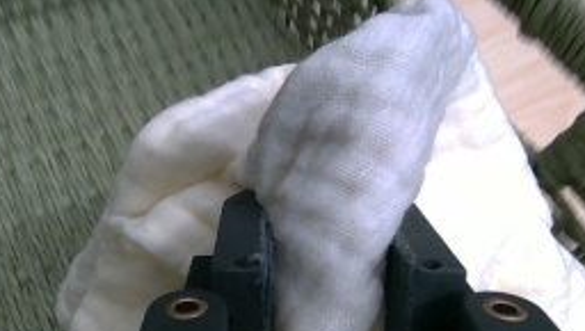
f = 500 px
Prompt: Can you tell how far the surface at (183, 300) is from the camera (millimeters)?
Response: 72

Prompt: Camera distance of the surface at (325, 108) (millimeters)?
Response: 88

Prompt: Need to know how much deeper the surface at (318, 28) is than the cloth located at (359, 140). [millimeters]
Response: 165

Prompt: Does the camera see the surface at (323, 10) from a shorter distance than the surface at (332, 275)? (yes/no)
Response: no

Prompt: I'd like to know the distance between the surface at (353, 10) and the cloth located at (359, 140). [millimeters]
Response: 149

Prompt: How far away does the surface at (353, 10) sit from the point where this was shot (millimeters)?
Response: 219

